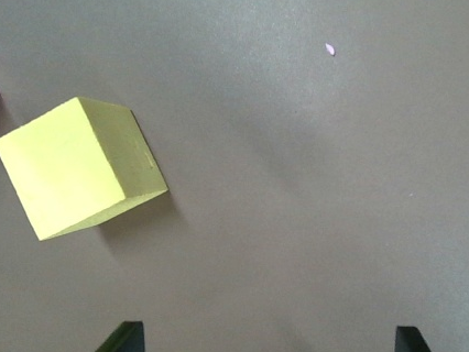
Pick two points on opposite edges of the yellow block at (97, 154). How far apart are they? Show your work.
Real span ≈ 8.1 cm
Edge pixels: (17, 193), (142, 134)
Apparent span = √((142 - 17)² + (193 - 134)²) = 138 px
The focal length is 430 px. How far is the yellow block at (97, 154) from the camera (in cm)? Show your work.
Distance = focal length × real span / apparent span = 430 × 8.1 / 138 = 25.2 cm
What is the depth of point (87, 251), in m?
0.304
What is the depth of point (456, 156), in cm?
27.1
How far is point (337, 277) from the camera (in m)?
0.286
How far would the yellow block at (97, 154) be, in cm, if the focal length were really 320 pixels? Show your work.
Distance = focal length × real span / apparent span = 320 × 8.1 / 138 = 18.8 cm
